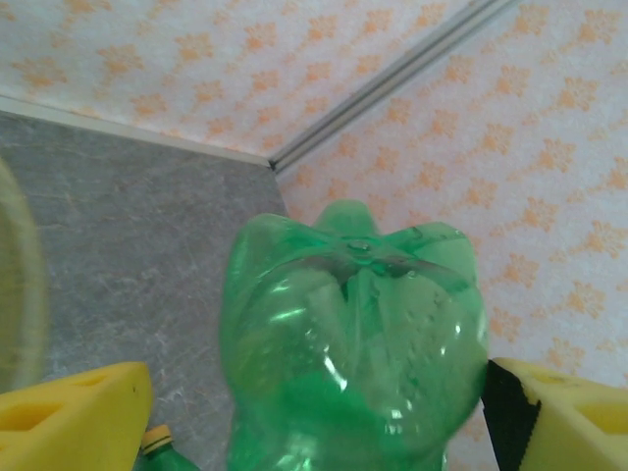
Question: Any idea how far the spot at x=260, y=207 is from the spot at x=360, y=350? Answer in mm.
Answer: Around 678 mm, point to point.

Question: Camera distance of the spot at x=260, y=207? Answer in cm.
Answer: I'd estimate 74.9 cm.

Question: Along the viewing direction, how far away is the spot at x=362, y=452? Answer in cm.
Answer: Depth: 8.0 cm.

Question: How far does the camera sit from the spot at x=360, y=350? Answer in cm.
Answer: Roughly 8.4 cm from the viewpoint.

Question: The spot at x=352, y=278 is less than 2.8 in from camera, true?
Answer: no

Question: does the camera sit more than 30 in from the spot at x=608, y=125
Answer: no

